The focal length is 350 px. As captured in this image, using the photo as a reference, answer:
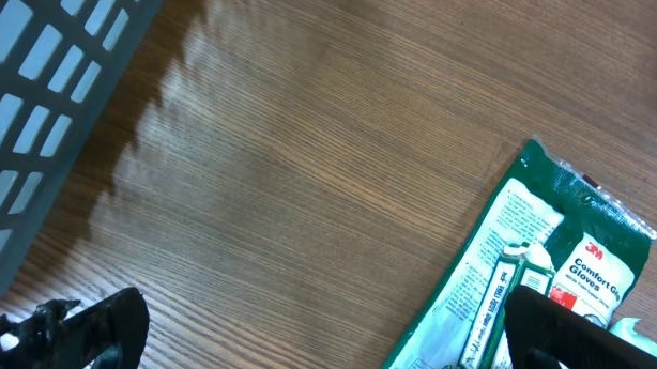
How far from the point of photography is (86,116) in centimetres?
24.1

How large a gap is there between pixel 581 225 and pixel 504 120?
0.103 meters

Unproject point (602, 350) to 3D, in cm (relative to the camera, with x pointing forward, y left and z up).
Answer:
(6.1, -4.9, -2.9)

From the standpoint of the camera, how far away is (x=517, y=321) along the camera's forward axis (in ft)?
0.267

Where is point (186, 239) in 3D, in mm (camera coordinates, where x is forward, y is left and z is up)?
(258, 105, -41)

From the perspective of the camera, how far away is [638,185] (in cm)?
29.7

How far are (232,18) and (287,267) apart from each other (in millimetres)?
200

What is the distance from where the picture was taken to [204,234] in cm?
25.9

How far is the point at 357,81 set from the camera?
0.919ft

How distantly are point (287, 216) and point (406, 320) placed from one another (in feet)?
0.400

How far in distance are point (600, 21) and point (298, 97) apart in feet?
0.922

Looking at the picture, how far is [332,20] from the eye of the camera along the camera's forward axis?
0.926 feet

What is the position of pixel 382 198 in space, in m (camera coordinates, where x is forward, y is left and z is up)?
(0.274, -0.042, -0.011)

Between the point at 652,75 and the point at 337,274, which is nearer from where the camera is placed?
the point at 337,274

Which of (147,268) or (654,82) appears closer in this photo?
(147,268)

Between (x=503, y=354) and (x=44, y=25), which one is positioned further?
(x=503, y=354)

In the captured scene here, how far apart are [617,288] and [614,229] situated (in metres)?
0.045

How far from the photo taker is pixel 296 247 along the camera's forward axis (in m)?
0.265

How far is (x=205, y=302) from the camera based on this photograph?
0.255 metres

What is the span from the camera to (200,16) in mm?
272

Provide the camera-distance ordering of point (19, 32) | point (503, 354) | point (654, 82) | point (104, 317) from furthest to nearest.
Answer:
point (654, 82), point (503, 354), point (19, 32), point (104, 317)

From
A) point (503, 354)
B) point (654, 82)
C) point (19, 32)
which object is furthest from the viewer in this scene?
point (654, 82)

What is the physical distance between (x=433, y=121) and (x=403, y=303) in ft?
0.483
